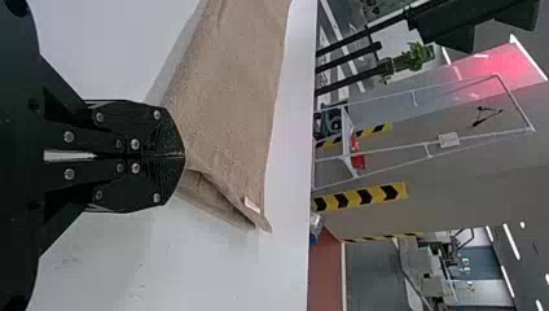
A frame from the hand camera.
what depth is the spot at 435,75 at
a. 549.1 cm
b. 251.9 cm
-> b
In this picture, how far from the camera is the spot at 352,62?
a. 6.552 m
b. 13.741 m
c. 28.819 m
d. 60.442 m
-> a
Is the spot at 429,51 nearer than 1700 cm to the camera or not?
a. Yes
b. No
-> a
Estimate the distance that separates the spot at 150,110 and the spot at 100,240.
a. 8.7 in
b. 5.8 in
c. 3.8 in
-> c
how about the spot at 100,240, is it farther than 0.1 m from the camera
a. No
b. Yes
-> b
